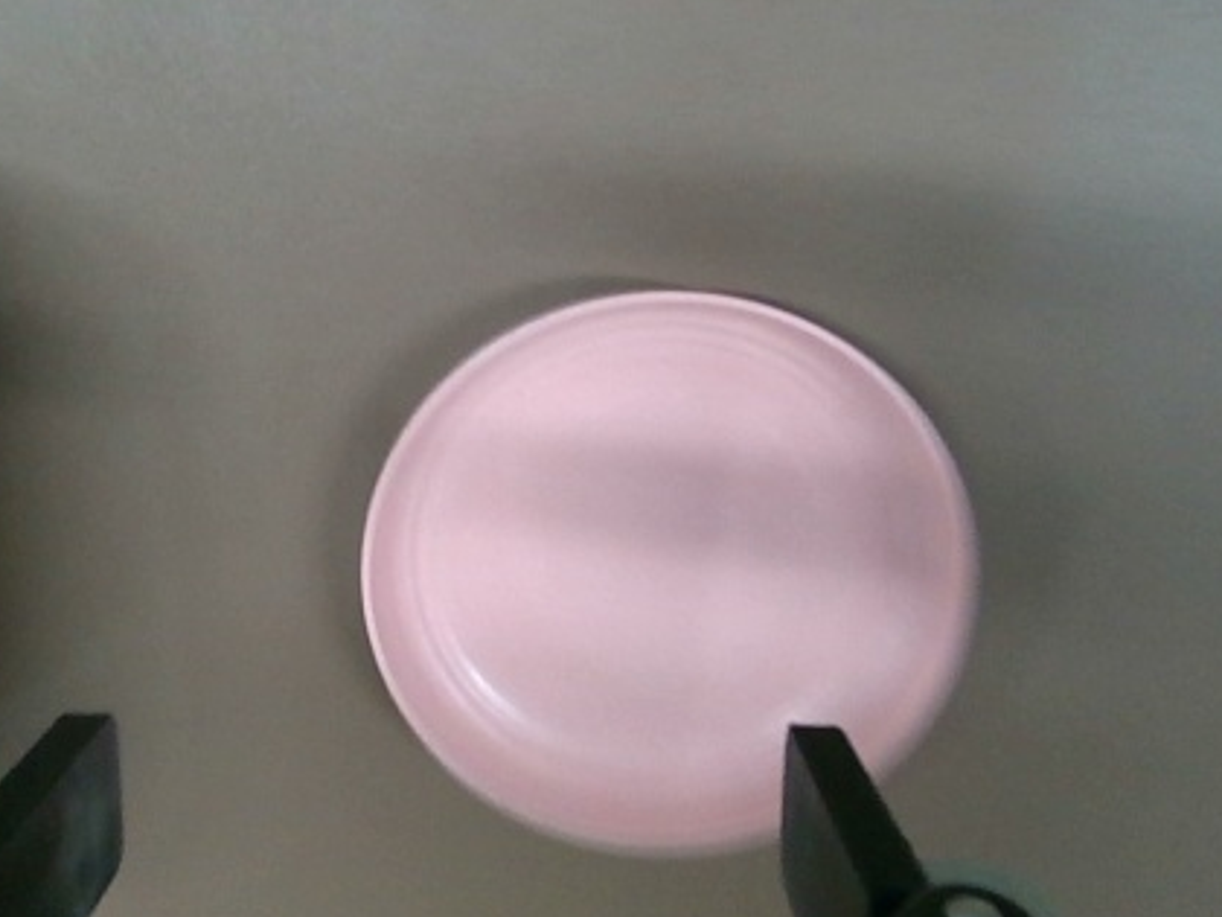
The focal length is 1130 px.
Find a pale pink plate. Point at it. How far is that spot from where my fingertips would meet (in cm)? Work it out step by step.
Where the fingertips would meet: at (453, 785), depth ≈ 16.4 cm
Pale pink plate: at (673, 534), depth ≈ 38.8 cm
Ahead = object depth − fingertip depth = 38.8 − 16.4 = 22.4 cm
Right of the fingertips ≈ 6.2 cm
Down from the fingertips ≈ -0.2 cm
Distance = √(ahead² + right² + down²) = √(22.4² + 6.2² + (-0.2)²) = 23.2 cm
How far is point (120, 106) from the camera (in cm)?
36.0
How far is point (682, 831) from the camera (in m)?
0.403
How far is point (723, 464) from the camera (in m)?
0.380
